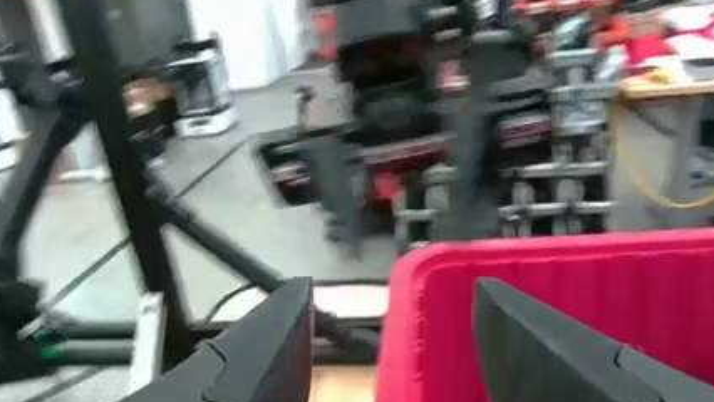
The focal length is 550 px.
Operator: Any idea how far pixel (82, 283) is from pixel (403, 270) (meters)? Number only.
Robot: 2.95
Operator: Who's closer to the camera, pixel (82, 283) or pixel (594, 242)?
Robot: pixel (594, 242)
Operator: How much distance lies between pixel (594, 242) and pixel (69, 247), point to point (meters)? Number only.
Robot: 3.55
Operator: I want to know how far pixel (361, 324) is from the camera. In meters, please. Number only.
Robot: 0.65
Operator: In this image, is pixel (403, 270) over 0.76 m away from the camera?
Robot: No.
